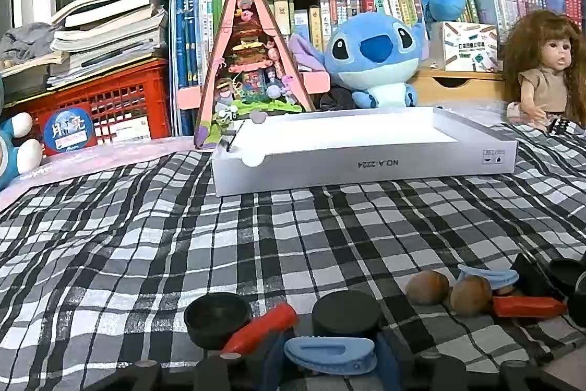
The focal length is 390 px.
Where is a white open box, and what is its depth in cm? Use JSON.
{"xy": [362, 167], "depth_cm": 34.4}
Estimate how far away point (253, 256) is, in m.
0.249
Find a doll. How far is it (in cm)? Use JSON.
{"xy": [552, 73], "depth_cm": 57.0}
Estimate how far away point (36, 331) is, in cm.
17.4
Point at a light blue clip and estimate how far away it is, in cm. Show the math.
Pixel: (331, 355)
Opposite edges: (329, 375), (331, 337)
Size in the image = sqrt((331 - 329)^2 + (375 - 337)^2) = 38 px
Real size: about 1.5 cm
Depth = focal length * real size / size in the image = 390 * 1.5 / 38 = 15.4 cm
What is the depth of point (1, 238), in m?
0.290
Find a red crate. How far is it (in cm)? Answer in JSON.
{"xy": [111, 104], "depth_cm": 54.3}
